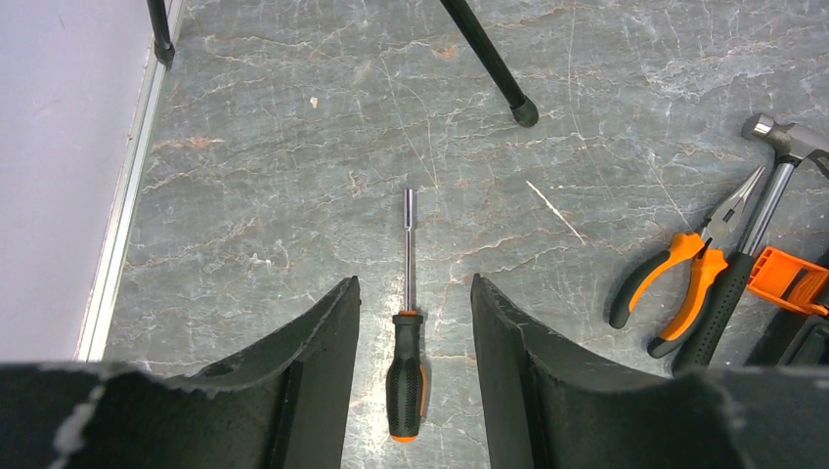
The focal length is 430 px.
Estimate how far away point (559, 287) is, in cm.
34.0
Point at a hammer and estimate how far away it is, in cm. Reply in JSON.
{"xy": [799, 144], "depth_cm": 31.3}
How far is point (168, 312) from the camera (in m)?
0.377
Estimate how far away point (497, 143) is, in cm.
35.6
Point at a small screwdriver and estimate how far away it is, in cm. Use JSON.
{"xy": [407, 376], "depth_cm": 31.9}
